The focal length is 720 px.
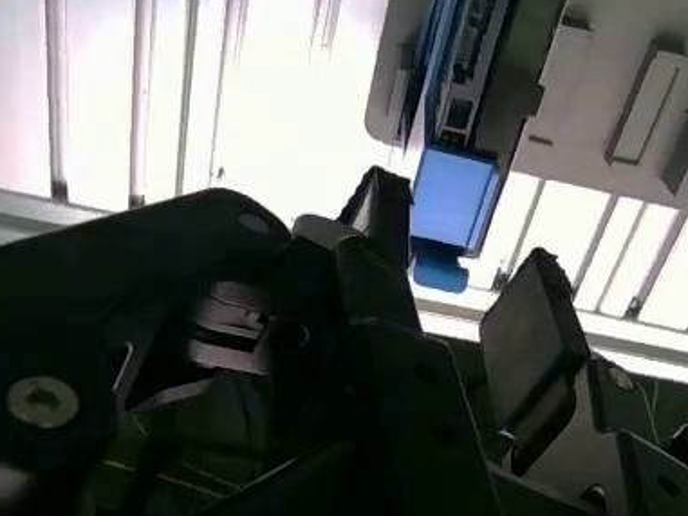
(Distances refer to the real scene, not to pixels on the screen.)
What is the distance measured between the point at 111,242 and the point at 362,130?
0.270 m

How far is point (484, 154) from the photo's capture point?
0.624ft

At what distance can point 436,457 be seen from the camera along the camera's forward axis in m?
0.079

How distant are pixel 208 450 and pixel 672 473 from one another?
1603mm

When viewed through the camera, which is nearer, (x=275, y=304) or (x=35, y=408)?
(x=35, y=408)

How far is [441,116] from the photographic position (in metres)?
0.188

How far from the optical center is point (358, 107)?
351 millimetres

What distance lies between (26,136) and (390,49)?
0.619 feet

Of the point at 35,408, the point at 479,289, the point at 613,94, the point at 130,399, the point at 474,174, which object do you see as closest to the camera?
the point at 35,408

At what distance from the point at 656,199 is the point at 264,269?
0.297 metres

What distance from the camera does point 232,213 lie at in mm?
112

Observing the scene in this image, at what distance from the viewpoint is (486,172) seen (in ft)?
0.622

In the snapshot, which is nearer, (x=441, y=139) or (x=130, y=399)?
(x=130, y=399)

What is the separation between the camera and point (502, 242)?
1.251 feet

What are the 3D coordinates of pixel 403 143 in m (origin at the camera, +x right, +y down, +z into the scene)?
(0.028, -0.054, 0.337)

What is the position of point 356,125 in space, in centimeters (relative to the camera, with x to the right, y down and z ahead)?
(0.7, -6.5, 35.6)

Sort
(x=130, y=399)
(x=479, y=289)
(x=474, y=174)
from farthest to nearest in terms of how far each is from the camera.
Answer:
(x=479, y=289)
(x=474, y=174)
(x=130, y=399)

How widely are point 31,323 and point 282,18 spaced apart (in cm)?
27.9

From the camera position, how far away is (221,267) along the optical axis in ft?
0.338

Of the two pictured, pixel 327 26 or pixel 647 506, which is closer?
pixel 647 506

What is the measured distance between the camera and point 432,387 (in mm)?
90

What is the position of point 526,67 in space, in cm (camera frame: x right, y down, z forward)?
(4.6, -4.8, 17.9)

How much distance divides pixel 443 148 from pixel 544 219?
0.199m
